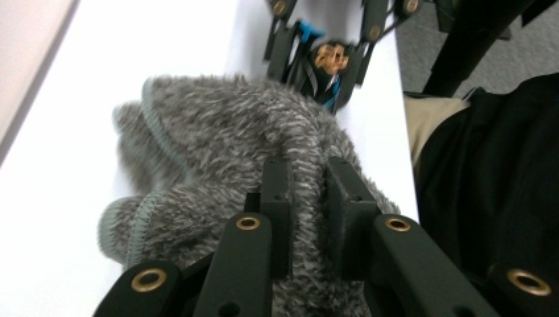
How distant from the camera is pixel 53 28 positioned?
0.692 ft

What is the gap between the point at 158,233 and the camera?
0.106 metres

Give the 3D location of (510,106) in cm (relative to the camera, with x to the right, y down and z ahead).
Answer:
(25.7, -5.8, 31.5)

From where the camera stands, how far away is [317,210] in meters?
0.094

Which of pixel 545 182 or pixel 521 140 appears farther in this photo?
pixel 521 140

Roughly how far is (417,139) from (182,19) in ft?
0.888

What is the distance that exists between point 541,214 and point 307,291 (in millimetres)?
252

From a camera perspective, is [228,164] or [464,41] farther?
[464,41]

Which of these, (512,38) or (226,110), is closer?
(226,110)

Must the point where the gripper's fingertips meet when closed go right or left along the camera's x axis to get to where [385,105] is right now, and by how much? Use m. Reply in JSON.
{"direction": "right", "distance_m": 0.071}

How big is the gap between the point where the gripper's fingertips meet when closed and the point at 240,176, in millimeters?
27

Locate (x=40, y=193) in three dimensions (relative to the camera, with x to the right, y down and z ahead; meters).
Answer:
(-0.151, 0.022, 0.178)

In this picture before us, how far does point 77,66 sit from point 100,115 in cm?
4.8

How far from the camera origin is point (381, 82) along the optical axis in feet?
0.734

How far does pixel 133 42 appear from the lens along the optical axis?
8.78 inches

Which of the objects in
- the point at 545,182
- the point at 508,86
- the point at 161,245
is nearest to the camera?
the point at 161,245

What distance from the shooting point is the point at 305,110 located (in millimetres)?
124

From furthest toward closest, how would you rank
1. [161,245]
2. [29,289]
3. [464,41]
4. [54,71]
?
[464,41], [54,71], [29,289], [161,245]

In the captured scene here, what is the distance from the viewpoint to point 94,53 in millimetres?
218

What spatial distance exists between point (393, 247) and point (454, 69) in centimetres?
48.4

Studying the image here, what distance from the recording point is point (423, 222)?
276 millimetres

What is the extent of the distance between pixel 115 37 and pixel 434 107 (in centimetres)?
33.8

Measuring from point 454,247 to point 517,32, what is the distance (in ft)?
4.379

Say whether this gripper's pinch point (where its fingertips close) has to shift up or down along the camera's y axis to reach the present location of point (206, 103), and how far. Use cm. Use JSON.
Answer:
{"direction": "up", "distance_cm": 3.5}

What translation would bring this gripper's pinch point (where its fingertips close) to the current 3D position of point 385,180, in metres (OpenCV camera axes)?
(0.063, 0.007, 0.082)

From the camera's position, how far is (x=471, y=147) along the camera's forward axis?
0.293 metres

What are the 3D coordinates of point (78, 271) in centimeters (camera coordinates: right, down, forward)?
(-11.6, 6.5, 16.4)
